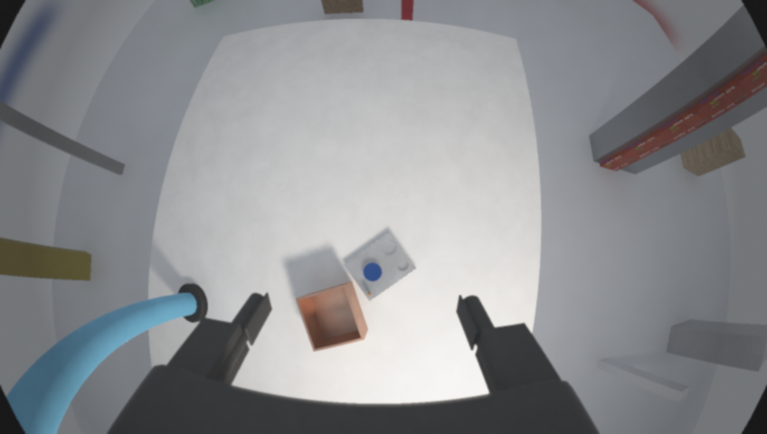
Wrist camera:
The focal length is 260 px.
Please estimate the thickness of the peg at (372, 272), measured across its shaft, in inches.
1.3
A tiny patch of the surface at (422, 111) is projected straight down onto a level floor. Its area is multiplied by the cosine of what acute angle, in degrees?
0
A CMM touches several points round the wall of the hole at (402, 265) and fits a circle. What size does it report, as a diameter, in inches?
0.8
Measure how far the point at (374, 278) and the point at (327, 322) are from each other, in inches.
4.9
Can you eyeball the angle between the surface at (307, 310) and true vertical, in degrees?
0
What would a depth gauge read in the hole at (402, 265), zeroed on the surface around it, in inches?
0.2
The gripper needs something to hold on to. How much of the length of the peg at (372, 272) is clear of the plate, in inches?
0.4
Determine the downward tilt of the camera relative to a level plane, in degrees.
80
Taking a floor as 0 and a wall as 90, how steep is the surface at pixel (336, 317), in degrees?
0
